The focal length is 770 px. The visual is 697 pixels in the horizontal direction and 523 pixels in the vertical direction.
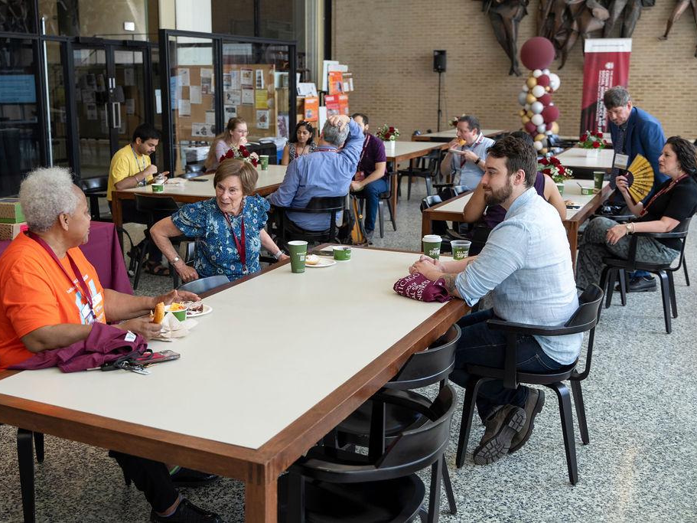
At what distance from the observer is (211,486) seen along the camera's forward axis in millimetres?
3036

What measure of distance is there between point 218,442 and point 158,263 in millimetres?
4769

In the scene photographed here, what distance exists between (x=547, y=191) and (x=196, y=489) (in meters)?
2.98

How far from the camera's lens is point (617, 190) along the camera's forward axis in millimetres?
6366

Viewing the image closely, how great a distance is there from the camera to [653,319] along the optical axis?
5.43 metres

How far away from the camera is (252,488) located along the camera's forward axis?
5.61 feet

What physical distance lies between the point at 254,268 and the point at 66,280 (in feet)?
4.92

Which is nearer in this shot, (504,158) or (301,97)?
(504,158)

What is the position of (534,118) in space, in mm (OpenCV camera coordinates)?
(3112, -2395, 12957)

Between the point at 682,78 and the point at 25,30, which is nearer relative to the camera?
the point at 25,30

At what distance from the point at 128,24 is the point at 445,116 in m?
7.53

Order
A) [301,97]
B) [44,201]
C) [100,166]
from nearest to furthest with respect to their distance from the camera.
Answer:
[44,201] → [100,166] → [301,97]

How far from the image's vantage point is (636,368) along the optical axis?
4.52 m

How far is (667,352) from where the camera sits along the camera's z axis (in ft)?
15.7

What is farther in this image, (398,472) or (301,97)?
(301,97)

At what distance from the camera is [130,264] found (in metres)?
6.41

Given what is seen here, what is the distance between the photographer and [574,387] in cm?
343

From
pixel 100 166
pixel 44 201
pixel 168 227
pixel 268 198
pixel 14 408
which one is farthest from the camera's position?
pixel 100 166

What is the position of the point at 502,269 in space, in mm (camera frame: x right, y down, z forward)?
(598, 33, 3008)

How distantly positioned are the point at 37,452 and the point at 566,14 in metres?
13.2

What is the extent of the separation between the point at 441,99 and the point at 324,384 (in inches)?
551

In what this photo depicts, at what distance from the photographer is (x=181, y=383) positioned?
7.06 ft

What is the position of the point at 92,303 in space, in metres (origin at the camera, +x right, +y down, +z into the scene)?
(-0.91, 0.15, 2.75)
